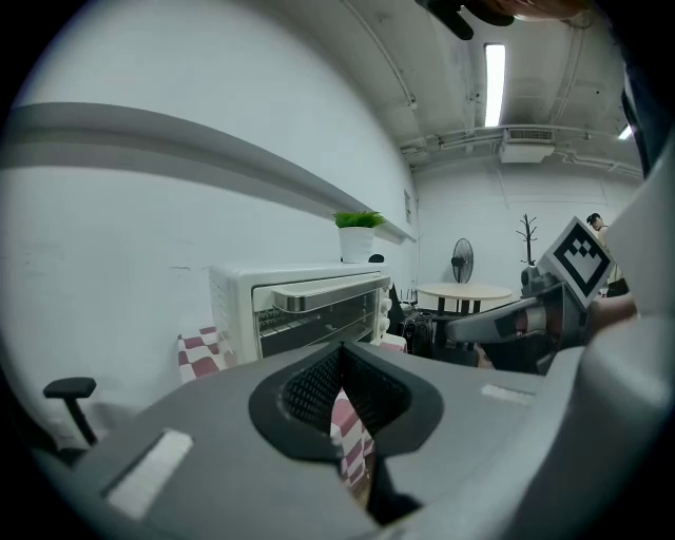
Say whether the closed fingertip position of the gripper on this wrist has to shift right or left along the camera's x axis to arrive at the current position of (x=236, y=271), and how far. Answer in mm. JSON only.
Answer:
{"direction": "left", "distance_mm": 121}

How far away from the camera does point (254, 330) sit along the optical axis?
17.1 centimetres

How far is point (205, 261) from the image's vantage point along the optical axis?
50.8 cm

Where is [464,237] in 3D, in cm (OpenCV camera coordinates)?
(216.8, -50.8, 229.7)

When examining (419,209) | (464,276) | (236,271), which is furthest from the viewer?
(419,209)

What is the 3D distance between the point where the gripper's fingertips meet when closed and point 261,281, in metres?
0.121

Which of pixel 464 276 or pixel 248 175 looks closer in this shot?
pixel 248 175

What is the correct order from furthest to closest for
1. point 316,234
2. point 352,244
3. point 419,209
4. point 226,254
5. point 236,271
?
point 419,209 → point 316,234 → point 226,254 → point 352,244 → point 236,271

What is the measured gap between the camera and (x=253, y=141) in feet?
1.584

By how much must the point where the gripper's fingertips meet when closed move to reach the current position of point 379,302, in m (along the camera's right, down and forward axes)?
(0.103, 0.042, 0.310)

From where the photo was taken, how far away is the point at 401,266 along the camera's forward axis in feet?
7.739

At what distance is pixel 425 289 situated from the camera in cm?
146.1

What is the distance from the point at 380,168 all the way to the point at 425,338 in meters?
1.584

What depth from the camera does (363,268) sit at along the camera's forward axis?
342 millimetres

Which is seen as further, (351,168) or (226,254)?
(351,168)

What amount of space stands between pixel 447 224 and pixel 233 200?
3091mm

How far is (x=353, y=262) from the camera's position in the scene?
42.7 centimetres

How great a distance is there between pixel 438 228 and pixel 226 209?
308.3 centimetres

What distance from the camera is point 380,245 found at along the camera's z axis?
70.33 inches

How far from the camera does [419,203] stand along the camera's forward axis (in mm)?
2773

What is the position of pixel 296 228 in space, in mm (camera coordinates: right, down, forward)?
(-232, -218, 859)

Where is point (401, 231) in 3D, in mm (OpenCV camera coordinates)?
(859, -491, 2064)

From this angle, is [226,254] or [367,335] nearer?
[367,335]

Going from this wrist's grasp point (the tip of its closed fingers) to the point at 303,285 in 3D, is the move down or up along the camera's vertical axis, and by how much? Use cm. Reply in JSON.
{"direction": "up", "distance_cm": 2.8}

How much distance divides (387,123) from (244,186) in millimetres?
2279

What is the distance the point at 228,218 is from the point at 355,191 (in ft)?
2.779

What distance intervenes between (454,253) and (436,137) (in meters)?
1.874
